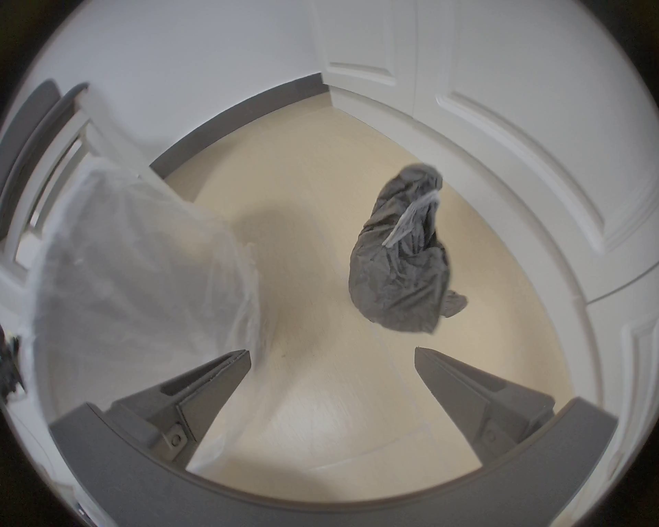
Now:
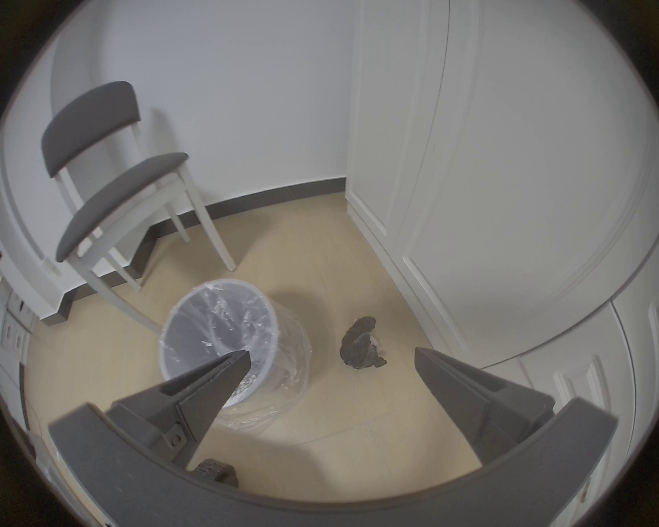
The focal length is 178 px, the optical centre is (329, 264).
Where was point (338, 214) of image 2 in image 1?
[321, 111]
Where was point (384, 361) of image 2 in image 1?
[462, 301]
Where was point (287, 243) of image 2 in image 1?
[253, 156]
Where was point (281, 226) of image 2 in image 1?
[245, 144]
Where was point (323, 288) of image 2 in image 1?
[308, 192]
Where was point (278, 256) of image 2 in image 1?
[241, 175]
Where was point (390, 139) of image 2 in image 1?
out of view
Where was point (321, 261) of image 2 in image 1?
[302, 161]
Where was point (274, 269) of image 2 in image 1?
[234, 191]
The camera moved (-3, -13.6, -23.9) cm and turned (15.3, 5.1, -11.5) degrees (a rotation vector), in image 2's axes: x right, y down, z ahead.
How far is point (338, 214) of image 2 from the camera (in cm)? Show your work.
Match in image 1: (321, 111)
Lens distortion: too large to triangulate
Depth by eye ≈ 86.2 cm
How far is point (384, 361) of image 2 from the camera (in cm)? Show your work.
Match in image 1: (462, 301)
Lens distortion: too large to triangulate
Depth by eye ≈ 37.8 cm
